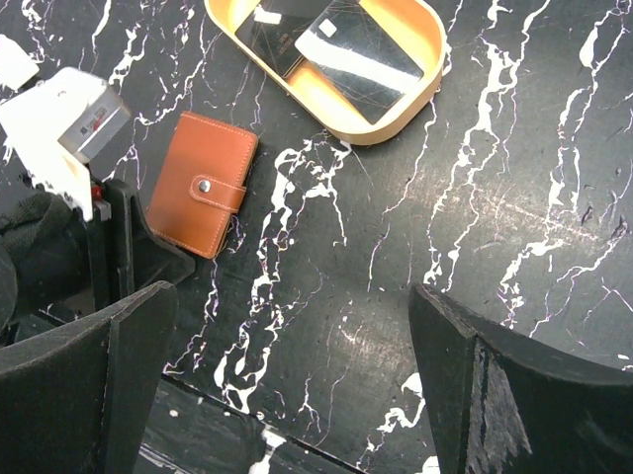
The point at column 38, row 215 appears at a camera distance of 9.3 inches.
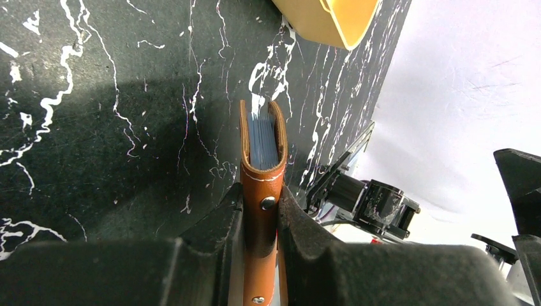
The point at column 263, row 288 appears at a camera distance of 5.8 inches.
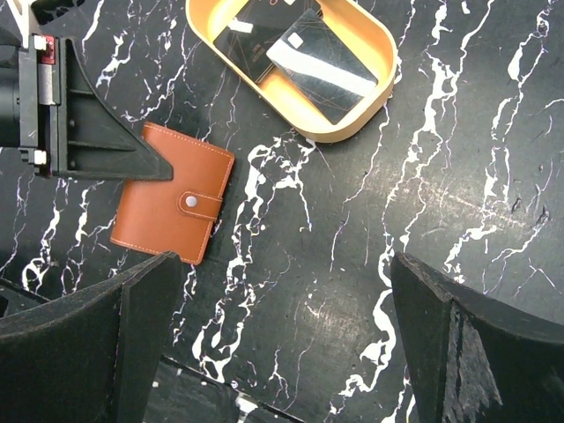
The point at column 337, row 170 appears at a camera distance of 13.0 inches.
